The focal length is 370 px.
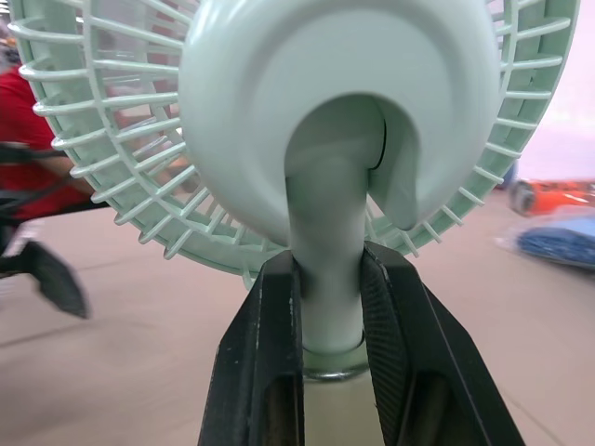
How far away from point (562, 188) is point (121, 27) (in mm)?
586

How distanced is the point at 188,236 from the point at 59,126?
0.041m

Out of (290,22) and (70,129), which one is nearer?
(290,22)

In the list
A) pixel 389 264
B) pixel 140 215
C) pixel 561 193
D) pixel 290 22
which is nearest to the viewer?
pixel 290 22

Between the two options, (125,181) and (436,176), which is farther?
(125,181)

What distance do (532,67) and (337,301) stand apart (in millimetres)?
78

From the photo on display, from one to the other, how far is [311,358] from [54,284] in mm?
211

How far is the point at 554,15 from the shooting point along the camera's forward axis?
87mm

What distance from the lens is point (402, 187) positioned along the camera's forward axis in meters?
0.066

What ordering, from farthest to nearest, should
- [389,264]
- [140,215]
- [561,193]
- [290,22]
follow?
[561,193] → [140,215] → [389,264] → [290,22]

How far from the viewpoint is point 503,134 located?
0.335 feet

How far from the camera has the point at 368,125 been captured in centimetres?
6.3

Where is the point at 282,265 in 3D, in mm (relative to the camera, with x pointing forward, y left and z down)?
(78, 3, 9)

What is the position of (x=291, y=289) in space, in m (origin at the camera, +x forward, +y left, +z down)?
(0.070, 0.001, 0.013)

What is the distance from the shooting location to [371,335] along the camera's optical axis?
0.255ft

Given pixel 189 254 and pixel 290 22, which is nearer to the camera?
pixel 290 22

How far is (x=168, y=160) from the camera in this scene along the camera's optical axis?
0.094m

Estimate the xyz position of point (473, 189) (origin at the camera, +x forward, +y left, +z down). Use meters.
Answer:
(0.105, -0.051, -0.010)

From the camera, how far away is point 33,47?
0.082 metres

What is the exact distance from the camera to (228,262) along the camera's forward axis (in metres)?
0.111

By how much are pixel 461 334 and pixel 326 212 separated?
0.033m

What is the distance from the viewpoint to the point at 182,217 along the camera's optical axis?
0.098m

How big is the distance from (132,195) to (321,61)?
63 millimetres
